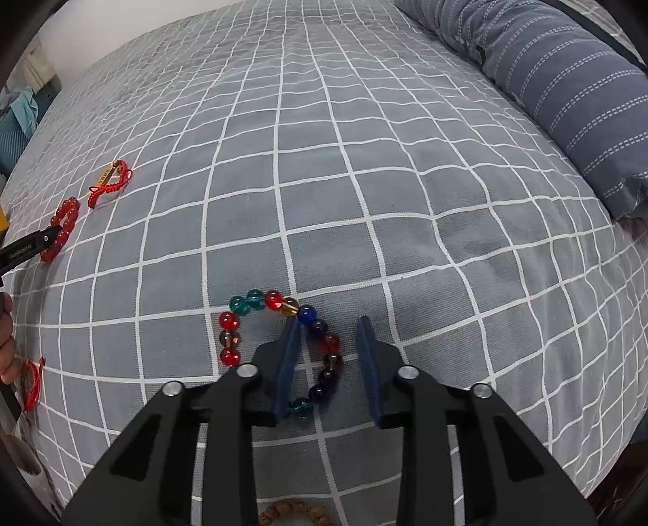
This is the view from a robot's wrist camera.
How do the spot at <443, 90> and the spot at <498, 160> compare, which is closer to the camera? The spot at <498, 160>.
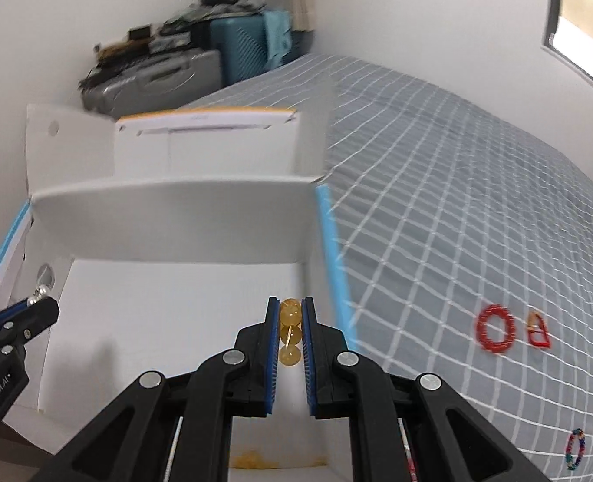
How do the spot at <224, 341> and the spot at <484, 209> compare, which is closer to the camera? The spot at <224, 341>.
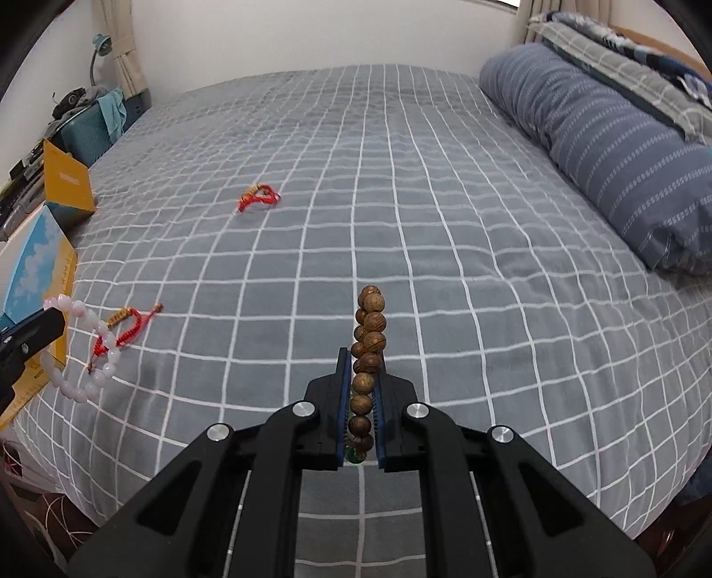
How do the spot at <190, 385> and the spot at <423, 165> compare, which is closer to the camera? The spot at <190, 385>.
